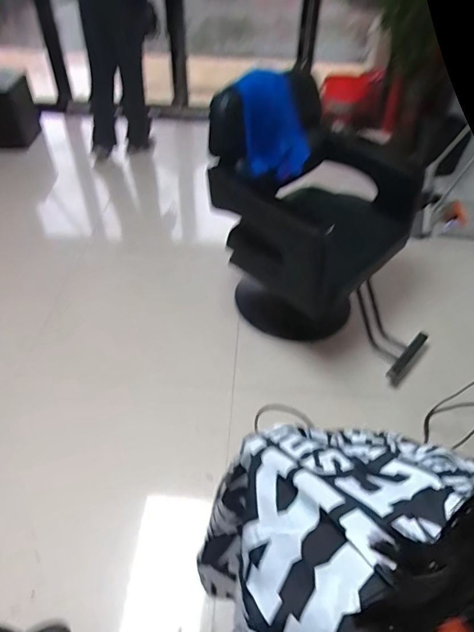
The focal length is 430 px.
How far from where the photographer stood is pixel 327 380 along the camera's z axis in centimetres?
157.6

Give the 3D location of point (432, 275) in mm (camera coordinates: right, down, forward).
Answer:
(1039, -214, 2283)

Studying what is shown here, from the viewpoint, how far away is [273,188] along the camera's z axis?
152.1 cm

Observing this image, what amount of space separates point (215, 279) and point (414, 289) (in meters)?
1.165

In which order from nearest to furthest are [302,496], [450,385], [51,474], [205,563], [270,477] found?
[302,496], [270,477], [205,563], [51,474], [450,385]

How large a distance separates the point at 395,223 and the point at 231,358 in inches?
30.23

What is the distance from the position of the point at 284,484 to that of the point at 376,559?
13.0 centimetres

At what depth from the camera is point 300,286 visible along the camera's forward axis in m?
1.377

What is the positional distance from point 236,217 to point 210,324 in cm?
44.0

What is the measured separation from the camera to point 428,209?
217.3cm

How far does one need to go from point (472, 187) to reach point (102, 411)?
195.1 cm

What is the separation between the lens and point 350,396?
1.539 meters

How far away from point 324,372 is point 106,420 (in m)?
0.801

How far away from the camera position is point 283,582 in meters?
0.376

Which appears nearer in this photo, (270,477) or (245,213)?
(270,477)

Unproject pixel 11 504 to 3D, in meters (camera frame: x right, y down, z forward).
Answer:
(-0.656, 0.549, 1.246)

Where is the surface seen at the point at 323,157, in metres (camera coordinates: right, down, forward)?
(0.317, -0.584, 1.577)

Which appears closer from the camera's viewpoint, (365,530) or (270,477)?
(365,530)

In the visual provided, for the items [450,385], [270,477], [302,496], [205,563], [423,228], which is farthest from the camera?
[423,228]

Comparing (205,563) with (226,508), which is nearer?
(226,508)

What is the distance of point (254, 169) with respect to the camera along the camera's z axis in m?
1.376

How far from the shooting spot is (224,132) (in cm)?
134.8

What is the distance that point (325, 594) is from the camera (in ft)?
1.086
